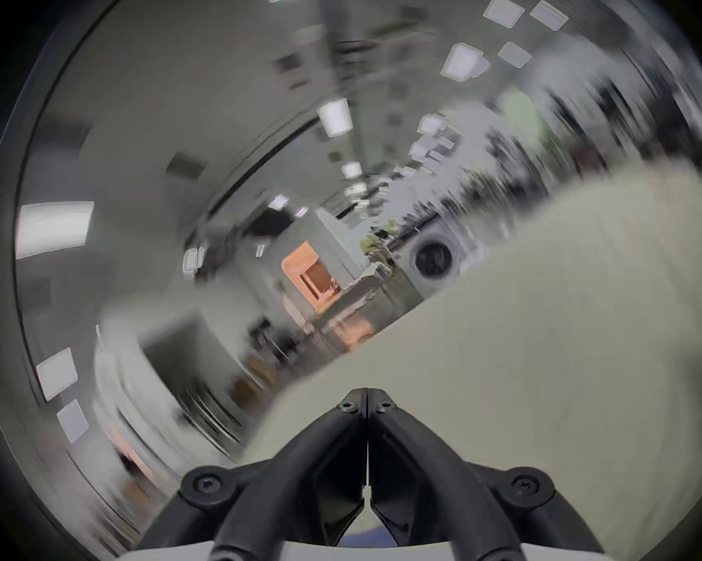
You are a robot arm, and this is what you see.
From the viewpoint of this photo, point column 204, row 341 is 4.85 m away.
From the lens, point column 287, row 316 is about 6.71 m away.
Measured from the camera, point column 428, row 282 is 2.02 m away.
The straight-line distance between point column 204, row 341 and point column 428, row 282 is 5.41 m.
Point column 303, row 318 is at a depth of 7.16 m.
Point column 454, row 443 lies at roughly 0.28 m from the camera.
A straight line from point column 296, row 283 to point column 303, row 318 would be 1.16 m long.
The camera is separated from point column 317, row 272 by 7.43 m.
